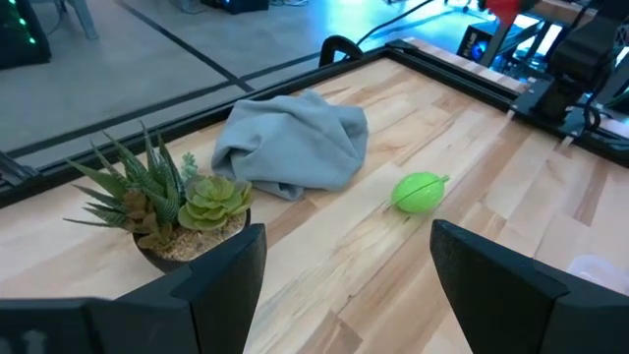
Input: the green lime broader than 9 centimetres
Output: no
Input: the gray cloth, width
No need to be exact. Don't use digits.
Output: twenty centimetres
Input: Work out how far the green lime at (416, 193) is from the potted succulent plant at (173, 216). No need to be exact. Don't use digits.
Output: twenty-seven centimetres
